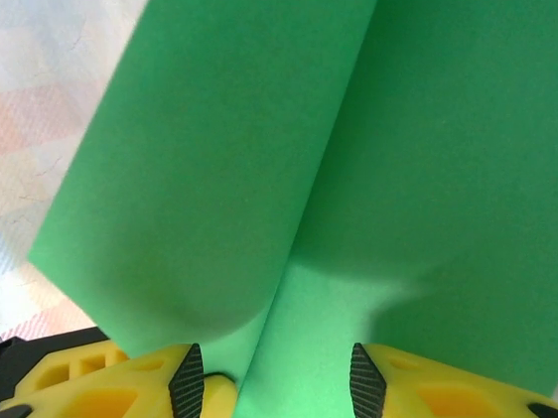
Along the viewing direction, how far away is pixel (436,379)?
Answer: 70 mm
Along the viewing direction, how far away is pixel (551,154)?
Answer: 63 mm
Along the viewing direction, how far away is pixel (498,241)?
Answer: 73 mm
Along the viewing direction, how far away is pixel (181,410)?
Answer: 75 mm
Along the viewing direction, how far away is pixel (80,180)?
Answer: 74 mm
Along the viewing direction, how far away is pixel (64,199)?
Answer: 75 mm
